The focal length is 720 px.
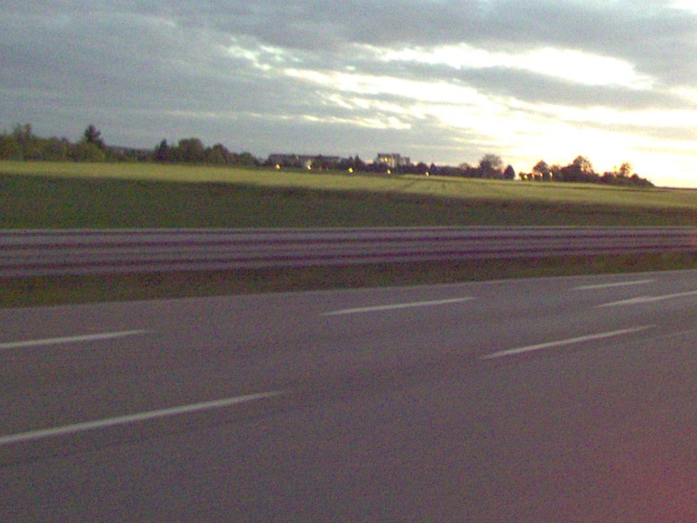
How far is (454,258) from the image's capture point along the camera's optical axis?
16622 mm

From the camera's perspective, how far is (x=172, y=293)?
13501 millimetres

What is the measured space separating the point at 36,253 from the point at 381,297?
228 inches

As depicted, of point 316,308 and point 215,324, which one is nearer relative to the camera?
point 215,324

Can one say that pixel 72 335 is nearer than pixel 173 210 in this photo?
Yes

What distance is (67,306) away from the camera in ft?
39.0

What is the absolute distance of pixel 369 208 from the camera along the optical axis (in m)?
34.6

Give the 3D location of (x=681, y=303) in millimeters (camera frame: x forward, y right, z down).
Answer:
(11741, 5586, 683)

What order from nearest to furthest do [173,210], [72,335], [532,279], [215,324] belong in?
1. [72,335]
2. [215,324]
3. [532,279]
4. [173,210]

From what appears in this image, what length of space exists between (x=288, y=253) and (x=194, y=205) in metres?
19.3

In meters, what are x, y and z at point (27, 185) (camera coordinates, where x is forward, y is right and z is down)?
(42.18, -17.97, -4.21)

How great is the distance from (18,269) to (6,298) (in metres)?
0.57

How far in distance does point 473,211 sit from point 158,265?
23447 millimetres

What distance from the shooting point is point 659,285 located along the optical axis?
14496 mm

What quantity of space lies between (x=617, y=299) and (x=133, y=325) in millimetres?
7702

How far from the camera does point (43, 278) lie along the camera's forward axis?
1442 centimetres

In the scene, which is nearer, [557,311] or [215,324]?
[215,324]

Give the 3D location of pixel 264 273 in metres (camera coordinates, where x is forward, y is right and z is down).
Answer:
(16.63, -1.87, 0.25)

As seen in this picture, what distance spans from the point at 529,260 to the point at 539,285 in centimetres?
560

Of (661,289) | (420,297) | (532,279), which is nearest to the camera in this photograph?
(420,297)

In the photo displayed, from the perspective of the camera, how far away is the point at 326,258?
49.6 feet

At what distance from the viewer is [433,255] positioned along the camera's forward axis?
644 inches

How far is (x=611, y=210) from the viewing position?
37284 mm
